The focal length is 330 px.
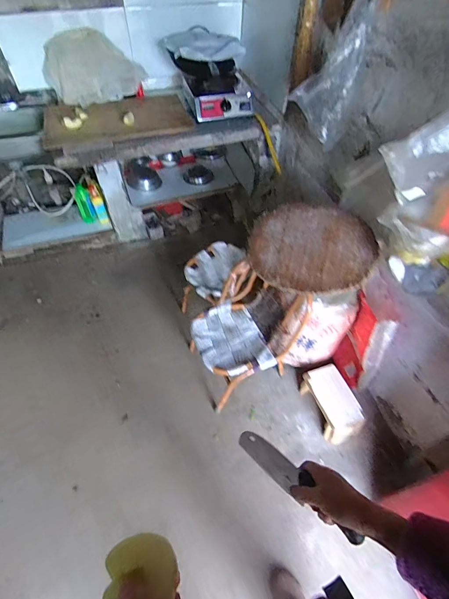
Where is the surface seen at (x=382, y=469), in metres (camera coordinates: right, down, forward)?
(0.592, 0.634, 1.233)

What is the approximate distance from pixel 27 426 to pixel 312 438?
118.4 centimetres

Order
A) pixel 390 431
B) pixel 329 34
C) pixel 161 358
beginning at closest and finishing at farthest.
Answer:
pixel 329 34 < pixel 390 431 < pixel 161 358

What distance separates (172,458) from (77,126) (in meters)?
1.454

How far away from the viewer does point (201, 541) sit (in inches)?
44.65

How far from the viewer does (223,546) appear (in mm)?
1126

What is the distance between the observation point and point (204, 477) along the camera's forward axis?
126.1 cm

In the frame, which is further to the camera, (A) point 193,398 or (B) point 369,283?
(A) point 193,398

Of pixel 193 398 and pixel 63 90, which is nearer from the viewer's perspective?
pixel 193 398

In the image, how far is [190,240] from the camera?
2.092 m

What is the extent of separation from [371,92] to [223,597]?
166.6 centimetres

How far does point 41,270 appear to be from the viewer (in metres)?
1.830

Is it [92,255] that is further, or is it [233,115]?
[92,255]

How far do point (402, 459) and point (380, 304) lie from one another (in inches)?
24.24

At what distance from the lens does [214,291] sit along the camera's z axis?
4.717 ft

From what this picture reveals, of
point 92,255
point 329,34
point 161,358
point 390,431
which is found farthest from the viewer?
point 92,255

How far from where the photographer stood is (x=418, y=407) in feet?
3.830

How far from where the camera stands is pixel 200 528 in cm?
115.9

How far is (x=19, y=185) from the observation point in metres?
1.985

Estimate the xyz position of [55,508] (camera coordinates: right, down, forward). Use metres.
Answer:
(-0.607, 0.751, 1.184)

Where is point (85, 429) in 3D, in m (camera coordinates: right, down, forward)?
(-0.572, 0.537, 1.359)

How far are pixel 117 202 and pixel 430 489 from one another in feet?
5.882

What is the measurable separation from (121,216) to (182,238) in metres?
0.383
